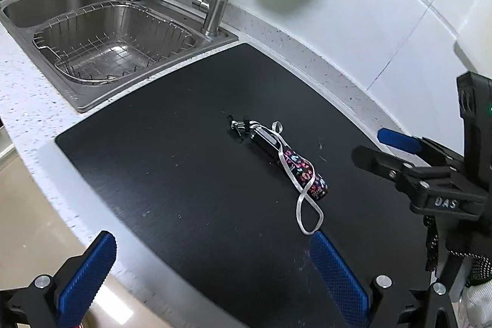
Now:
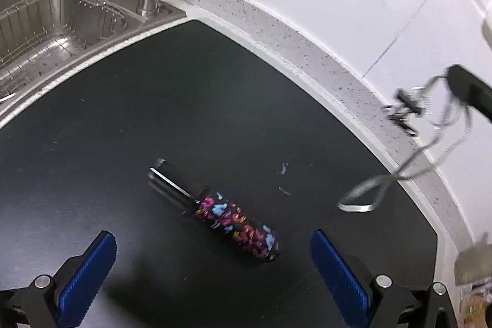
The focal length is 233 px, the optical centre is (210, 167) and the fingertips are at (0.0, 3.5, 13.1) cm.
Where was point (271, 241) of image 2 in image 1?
[323, 183]
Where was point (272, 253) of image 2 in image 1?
[324, 190]
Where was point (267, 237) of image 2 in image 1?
[320, 180]
